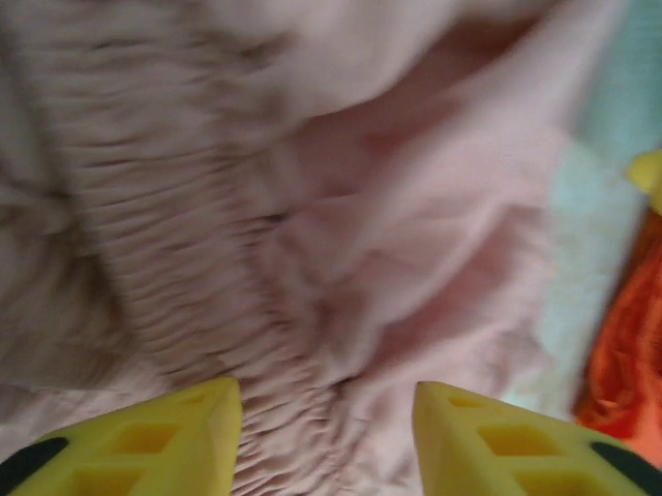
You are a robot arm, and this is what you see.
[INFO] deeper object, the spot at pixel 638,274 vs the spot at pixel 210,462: spot at pixel 638,274
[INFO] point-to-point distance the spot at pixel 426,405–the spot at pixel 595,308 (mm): 403
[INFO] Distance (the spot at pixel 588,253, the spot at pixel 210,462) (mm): 383
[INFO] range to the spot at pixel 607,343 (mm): 398
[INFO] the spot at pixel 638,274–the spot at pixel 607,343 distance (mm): 78
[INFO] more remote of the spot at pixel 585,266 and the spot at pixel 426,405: spot at pixel 585,266
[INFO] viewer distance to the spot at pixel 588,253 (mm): 358
